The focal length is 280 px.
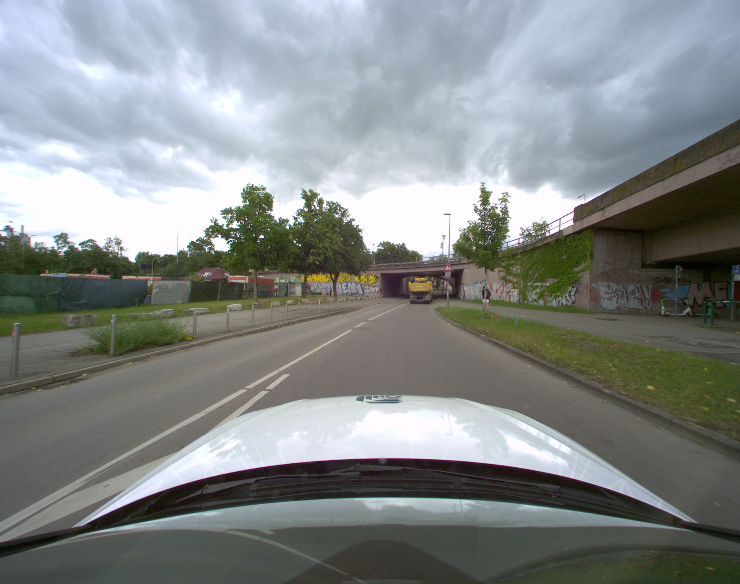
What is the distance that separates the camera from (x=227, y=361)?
6.16 m

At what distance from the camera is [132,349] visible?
262 inches

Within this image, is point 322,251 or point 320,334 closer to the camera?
point 320,334

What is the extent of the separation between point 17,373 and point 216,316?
11.3m

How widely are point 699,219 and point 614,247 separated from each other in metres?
3.79

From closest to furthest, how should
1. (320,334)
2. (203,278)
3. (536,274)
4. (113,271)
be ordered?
(320,334) → (536,274) → (203,278) → (113,271)

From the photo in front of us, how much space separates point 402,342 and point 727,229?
59.1ft

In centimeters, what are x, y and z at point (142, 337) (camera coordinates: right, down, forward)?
(-603, 121, 716)

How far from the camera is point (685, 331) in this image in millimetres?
9601

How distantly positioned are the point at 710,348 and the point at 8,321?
2216cm

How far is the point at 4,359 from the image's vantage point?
19.1 feet

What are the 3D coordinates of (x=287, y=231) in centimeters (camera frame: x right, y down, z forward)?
(-680, -449, 2143)

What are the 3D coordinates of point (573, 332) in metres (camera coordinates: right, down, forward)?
(6.22, 1.29, 8.67)

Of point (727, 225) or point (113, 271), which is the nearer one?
point (727, 225)

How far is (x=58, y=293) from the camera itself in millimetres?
14121

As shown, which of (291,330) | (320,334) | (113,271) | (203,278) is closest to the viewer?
(320,334)

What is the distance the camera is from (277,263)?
2253 cm

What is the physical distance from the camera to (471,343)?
8.37 m

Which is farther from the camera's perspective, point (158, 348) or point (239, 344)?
point (239, 344)

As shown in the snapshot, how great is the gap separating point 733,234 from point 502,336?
15216mm

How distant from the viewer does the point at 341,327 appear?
1215 centimetres

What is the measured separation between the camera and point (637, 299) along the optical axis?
706 inches

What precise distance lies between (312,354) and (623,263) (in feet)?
69.6
